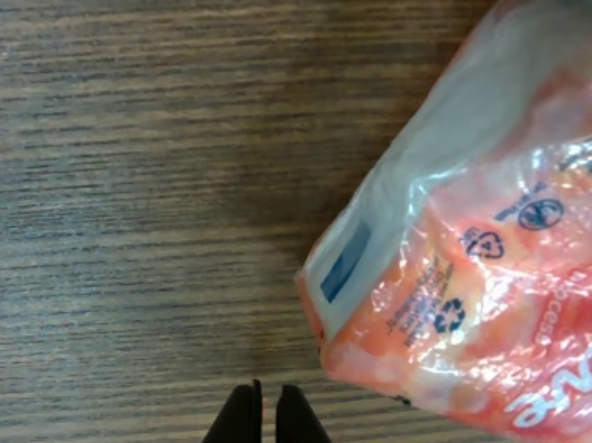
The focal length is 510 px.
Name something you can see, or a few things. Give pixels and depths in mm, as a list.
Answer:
- pouch (555, 240): 59 mm

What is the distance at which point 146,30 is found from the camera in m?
0.066

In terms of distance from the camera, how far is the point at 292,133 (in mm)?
76

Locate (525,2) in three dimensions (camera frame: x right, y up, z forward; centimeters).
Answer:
(3.0, 2.9, 6.8)

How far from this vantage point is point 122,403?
4.06 inches

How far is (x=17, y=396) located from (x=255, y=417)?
54 millimetres

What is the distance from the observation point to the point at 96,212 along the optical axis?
0.261ft

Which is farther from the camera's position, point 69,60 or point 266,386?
point 266,386

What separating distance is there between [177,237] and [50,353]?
0.121 ft

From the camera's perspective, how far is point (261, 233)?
8.5 centimetres

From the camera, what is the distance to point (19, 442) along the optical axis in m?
0.107

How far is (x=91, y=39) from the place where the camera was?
66mm

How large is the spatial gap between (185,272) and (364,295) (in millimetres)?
37

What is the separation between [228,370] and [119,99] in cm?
5.8

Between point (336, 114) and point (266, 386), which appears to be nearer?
point (336, 114)

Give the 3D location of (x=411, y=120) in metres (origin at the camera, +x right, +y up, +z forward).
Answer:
(0.016, 0.014, 0.073)

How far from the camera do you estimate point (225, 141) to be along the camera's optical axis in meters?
0.075
